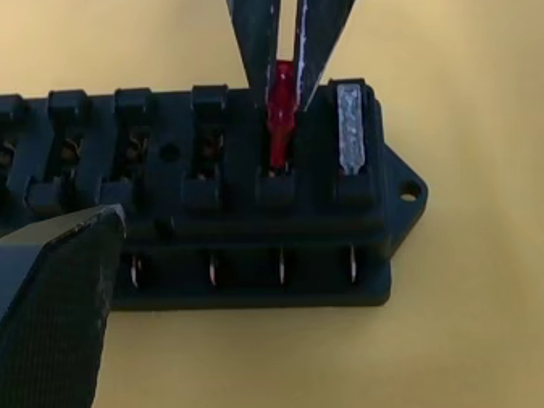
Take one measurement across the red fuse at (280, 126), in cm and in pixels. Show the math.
Actual size ≈ 2.2 cm
Opposite edges: (278, 170), (284, 60)
Size in the image = √((284 - 278)² + (170 - 60)²) = 110 px
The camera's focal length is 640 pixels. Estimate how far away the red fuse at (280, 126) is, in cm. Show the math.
Depth = focal length × actual size / size in the image = 640 × 2.2 / 110 = 12.8 cm
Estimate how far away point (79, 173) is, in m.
0.135
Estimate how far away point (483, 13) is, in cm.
17.9
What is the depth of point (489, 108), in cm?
16.4
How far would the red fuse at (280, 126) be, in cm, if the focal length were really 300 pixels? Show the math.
Depth = focal length × actual size / size in the image = 300 × 2.2 / 110 = 6.0 cm
